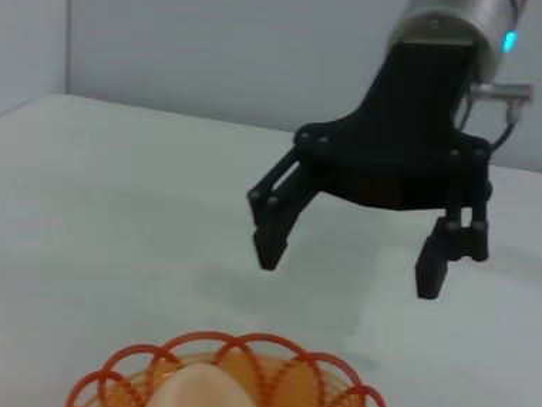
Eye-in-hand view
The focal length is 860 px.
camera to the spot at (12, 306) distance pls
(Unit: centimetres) 53.9
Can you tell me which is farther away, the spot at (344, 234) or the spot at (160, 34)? spot at (160, 34)
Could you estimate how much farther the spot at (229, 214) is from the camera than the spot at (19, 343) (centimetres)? 22.9
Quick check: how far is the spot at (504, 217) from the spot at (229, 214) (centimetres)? 26.0
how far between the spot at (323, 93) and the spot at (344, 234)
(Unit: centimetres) 28.1
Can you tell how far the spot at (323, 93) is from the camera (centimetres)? 96.1
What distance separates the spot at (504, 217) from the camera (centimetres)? 81.3
